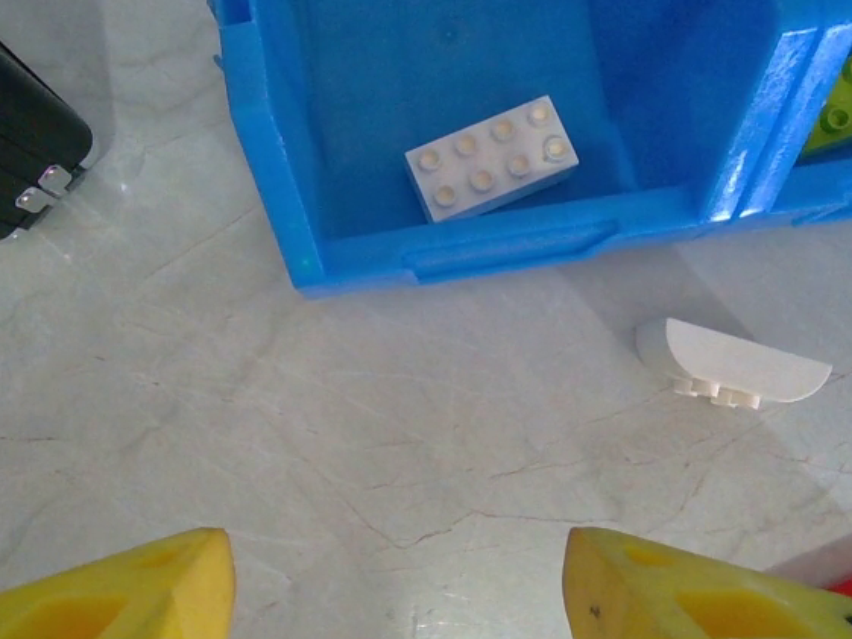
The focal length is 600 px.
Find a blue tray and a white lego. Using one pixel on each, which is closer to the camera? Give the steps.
Blue tray: pixel (690, 79), depth ≈ 19.4 cm
White lego: pixel (517, 152), depth ≈ 23.9 cm
Comparison: 19.4 < 23.9
Closer to the camera: blue tray
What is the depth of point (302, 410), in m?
0.256
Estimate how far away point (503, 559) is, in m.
0.248
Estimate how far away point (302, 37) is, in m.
0.265
